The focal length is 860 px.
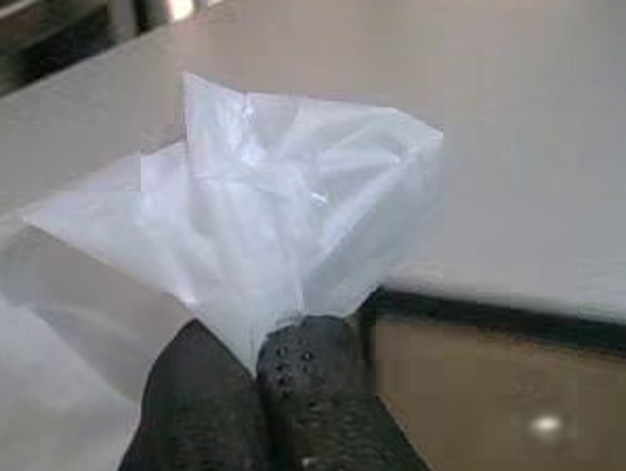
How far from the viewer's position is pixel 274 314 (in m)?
0.093

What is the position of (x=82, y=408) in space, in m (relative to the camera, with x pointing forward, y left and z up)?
(0.110, 0.030, -0.023)

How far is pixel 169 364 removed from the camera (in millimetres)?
78

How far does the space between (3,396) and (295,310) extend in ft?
0.151

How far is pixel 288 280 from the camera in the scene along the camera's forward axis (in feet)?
0.318

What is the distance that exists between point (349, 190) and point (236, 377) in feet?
0.140

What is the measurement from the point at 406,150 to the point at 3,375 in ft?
0.205

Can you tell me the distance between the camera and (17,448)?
113 mm

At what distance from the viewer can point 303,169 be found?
0.110 meters

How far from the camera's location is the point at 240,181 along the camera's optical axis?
4.18 inches

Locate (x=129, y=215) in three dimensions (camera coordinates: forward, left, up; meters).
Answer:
(0.104, 0.023, 0.002)

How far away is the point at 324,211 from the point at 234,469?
0.050 metres

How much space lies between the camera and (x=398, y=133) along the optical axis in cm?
11.5

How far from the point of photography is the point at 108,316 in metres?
0.105

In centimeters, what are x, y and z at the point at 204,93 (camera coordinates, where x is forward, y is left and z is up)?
(11.7, 1.5, 1.9)

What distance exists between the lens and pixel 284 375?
0.076m

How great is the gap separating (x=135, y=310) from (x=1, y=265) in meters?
0.024
